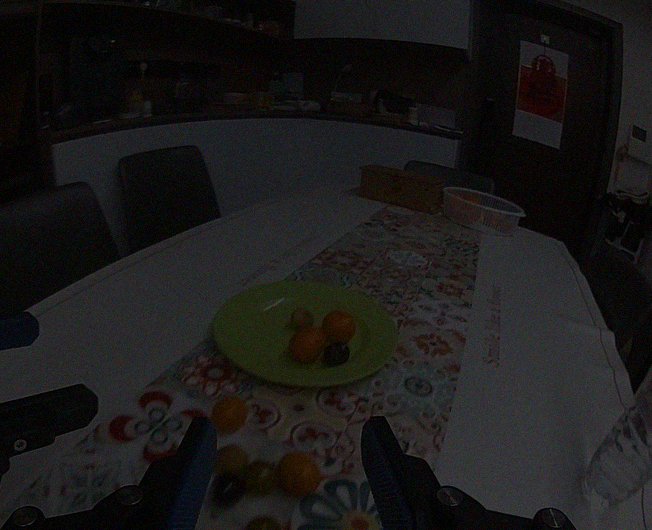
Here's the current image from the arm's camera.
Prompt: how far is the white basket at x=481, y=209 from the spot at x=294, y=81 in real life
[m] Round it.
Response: Estimated: 1.9 meters.

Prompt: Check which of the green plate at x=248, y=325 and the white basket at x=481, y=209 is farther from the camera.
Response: the white basket

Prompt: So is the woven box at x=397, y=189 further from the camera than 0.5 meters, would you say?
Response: yes

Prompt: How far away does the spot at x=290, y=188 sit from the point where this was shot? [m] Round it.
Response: The camera is 2.1 meters from the spot at x=290, y=188.

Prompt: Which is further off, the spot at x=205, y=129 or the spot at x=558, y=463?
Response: Looks like the spot at x=205, y=129.

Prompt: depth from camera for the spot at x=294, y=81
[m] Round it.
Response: I'd say 2.3 meters.

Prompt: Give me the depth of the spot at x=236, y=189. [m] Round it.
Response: That's 1.7 meters.

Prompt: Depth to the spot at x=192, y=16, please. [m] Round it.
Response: The depth is 1.4 meters.

